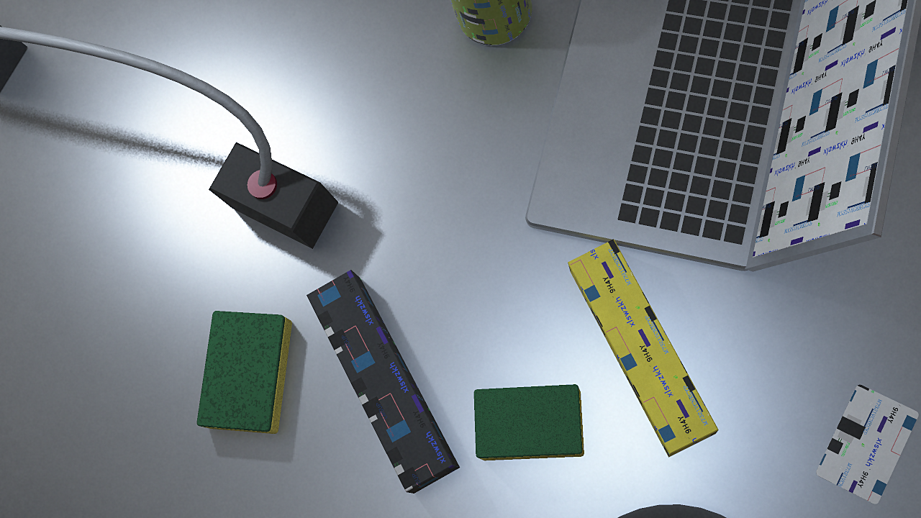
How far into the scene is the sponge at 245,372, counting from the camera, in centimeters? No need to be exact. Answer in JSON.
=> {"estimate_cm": 98}
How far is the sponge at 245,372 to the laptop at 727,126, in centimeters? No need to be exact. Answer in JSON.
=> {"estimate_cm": 49}
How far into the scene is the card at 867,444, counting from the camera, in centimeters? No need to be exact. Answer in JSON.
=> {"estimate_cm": 91}
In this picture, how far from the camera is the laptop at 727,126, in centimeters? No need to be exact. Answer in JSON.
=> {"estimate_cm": 98}
